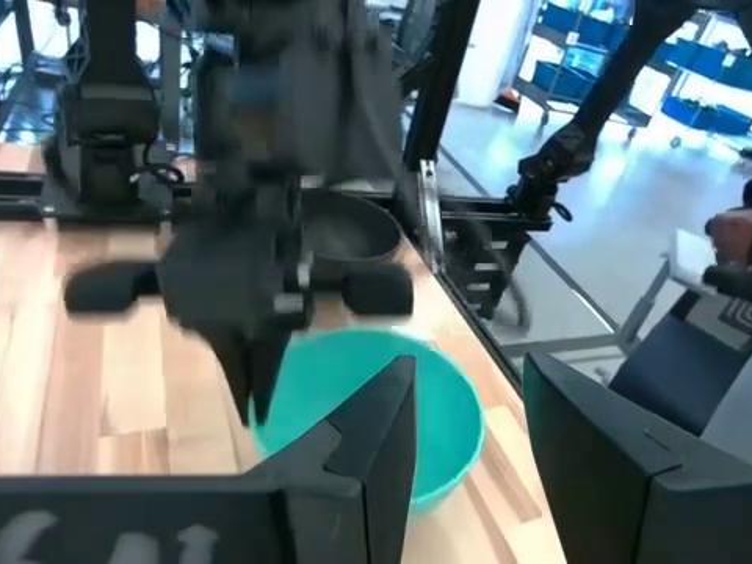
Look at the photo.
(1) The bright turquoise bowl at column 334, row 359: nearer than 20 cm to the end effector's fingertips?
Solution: No
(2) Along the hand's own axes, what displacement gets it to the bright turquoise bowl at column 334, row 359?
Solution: Left 7.9 cm, then down 13.2 cm, then forward 25.6 cm
